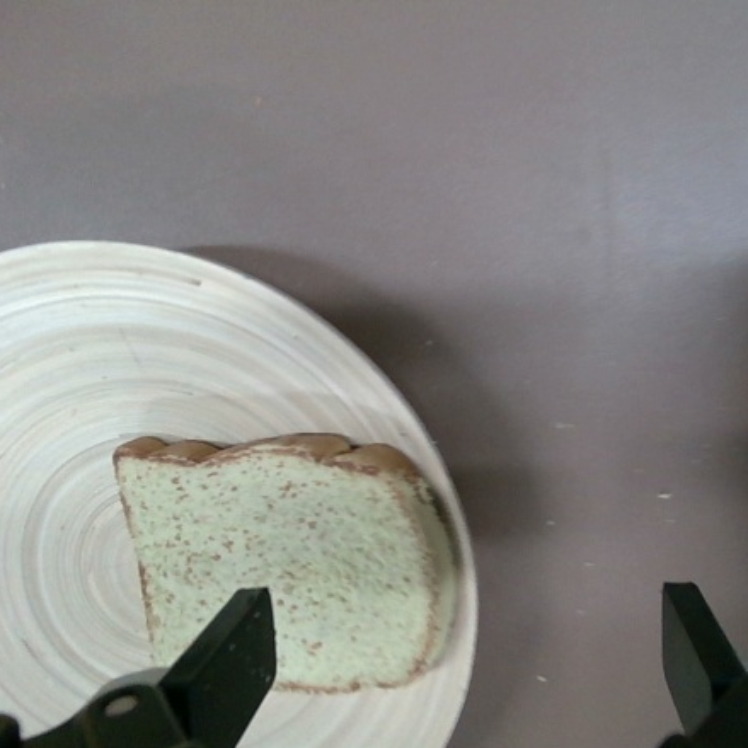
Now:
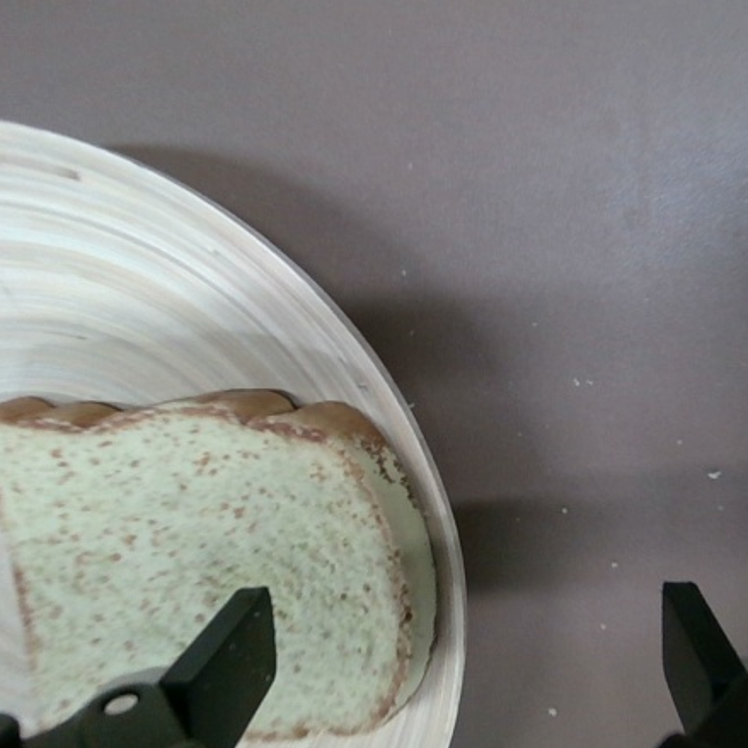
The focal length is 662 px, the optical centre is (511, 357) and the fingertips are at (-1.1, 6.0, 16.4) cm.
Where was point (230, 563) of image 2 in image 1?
[305, 561]
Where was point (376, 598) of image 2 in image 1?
[413, 587]
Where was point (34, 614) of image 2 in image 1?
[153, 599]
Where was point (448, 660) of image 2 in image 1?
[463, 629]
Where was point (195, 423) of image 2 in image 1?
[281, 460]
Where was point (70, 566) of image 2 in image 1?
[182, 564]
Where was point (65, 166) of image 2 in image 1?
[191, 276]
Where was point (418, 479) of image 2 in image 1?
[443, 500]
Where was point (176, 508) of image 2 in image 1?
[264, 521]
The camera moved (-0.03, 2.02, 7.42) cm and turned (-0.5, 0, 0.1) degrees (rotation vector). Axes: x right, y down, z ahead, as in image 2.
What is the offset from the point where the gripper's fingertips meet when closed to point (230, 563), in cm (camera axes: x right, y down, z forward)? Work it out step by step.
Same point in image 1: (305, 561)
Lens distortion: small
With the camera's turn undone = (305, 561) rotated by (0.5, 0, -0.1) degrees = (306, 555)
Parallax in x = 306 - 230 = 76 px
Pixels from centre = 306 - 511 = -205 px
Depth = (focal length × move right - pixels from centre × move ahead) / parallax = (662 × (-0.03) - (-205) × 7.42) / 76 = (-19.86 - (-1521.1)) / 76 = 1501.24 / 76 = 19.8 cm
Right of the camera = (x - centre x) × depth / focal length = (230 - 511) × 19.8 / 662 = -8.4 cm
Down from the camera = (y - centre y) × depth / focal length = (563 - 357) × 19.8 / 662 = 6.2 cm
Offset = (right, down, depth) - fingertips = (-8.4, 6.2, 19.8) - (-1.1, 6.0, 16.4) = (-7.3, 0.2, 3.4) cm
Would closing now pinch that exact spot? no
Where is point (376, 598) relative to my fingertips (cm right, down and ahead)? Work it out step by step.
Same point in image 1: (413, 587)
Lens distortion: small
With the camera's turn undone = (413, 587) rotated by (0.5, 0, -0.1) degrees = (414, 581)
Parallax in x = 414 - 376 = 38 px
Pixels from centre = 414 - 511 = -97 px
Depth = (focal length × move right - pixels from centre × move ahead) / parallax = (662 × (-0.03) - (-97) × 7.42) / 38 = (-19.86 - (-719.74)) / 38 = 699.88 / 38 = 18.4 cm
Right of the camera = (x - centre x) × depth / focal length = (376 - 511) × 18.4 / 662 = -3.8 cm
Down from the camera = (y - centre y) × depth / focal length = (598 - 357) × 18.4 / 662 = 6.7 cm
Offset = (right, down, depth) - fingertips = (-3.8, 6.7, 18.4) - (-1.1, 6.0, 16.4) = (-2.7, 0.7, 2.0) cm
Would closing now pinch that exact spot? no
